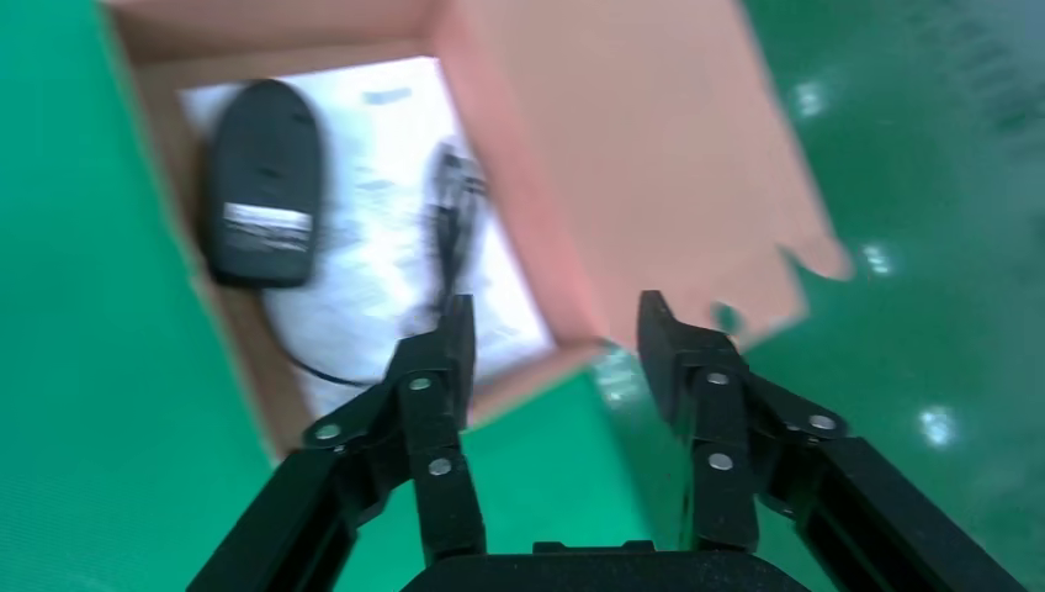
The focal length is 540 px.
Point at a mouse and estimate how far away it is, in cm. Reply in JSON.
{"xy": [263, 183], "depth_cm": 28.4}
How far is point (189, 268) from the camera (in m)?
0.284
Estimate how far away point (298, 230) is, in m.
0.289
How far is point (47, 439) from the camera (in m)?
0.241
